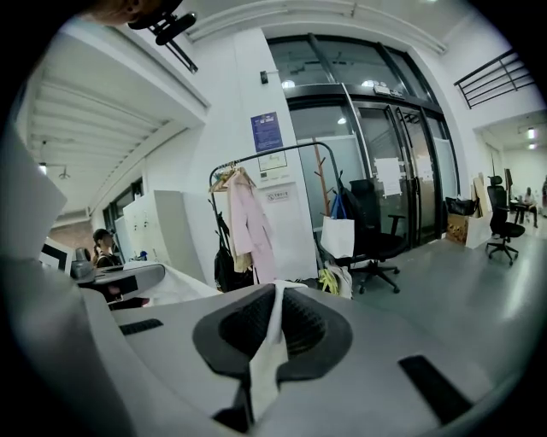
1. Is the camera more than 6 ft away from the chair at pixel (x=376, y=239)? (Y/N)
N
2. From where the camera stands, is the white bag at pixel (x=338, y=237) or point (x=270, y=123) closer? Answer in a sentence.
The white bag at pixel (x=338, y=237) is closest.
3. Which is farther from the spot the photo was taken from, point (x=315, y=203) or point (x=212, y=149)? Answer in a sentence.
Point (x=315, y=203) is farther.
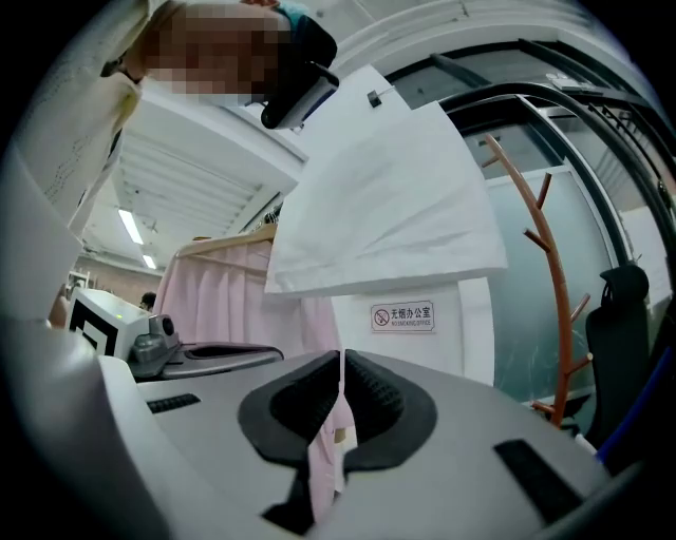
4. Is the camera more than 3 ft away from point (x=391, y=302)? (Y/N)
N
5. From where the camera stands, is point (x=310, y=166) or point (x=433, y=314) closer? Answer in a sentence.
Point (x=433, y=314) is closest.
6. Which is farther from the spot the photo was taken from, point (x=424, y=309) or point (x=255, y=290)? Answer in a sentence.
Point (x=424, y=309) is farther.
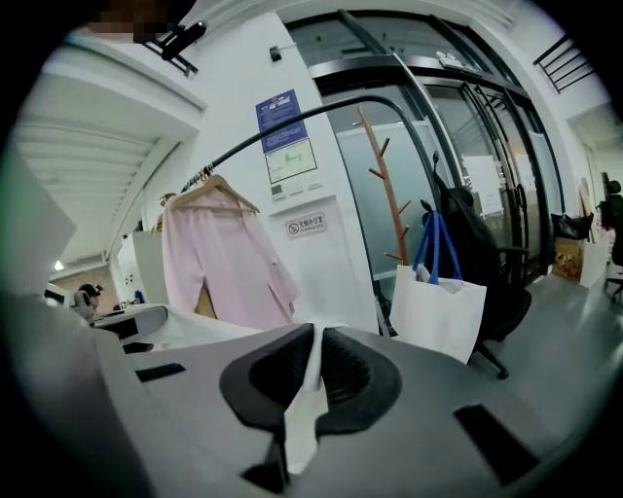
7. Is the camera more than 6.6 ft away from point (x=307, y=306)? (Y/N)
N
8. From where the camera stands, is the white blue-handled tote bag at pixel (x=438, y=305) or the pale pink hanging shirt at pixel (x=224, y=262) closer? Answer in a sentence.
The white blue-handled tote bag is closest.
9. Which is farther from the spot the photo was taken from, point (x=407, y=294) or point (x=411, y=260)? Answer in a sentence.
Point (x=411, y=260) is farther.
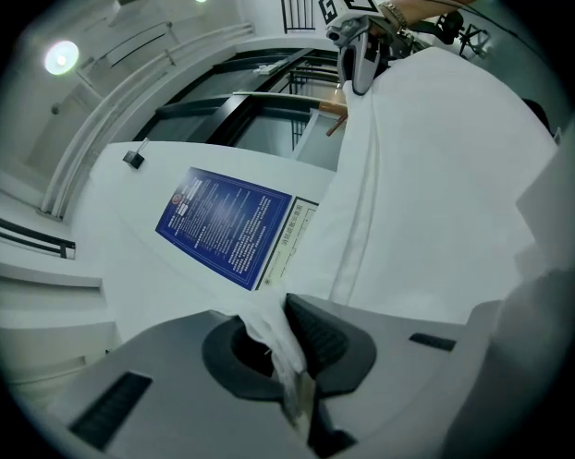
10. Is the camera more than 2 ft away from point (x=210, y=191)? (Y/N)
N
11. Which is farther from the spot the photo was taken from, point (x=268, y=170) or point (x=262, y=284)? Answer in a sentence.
Point (x=268, y=170) is farther.
